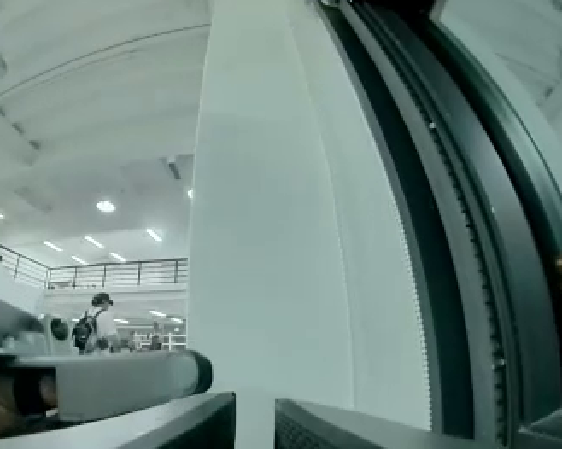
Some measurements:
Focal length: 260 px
### Report the depth value at the spot at pixel 70,294. Answer in cm.
432.6cm

### how far past the spot at pixel 210,270 is the spot at pixel 216,116, depth-wise
Answer in cm.
10.0cm

### Does the camera see the spot at pixel 479,176 at a greater distance than the spot at pixel 55,393? True or false?
true

### Compute the depth of the spot at pixel 477,202 in camera coordinates. Answer in cm.
22.8cm

### Need depth of the spot at pixel 263,332 from the camera. Answer in cm.
23.2cm

### How far do you reckon the spot at pixel 216,116 is from the spot at pixel 479,176? Answer in cm.
33.3cm

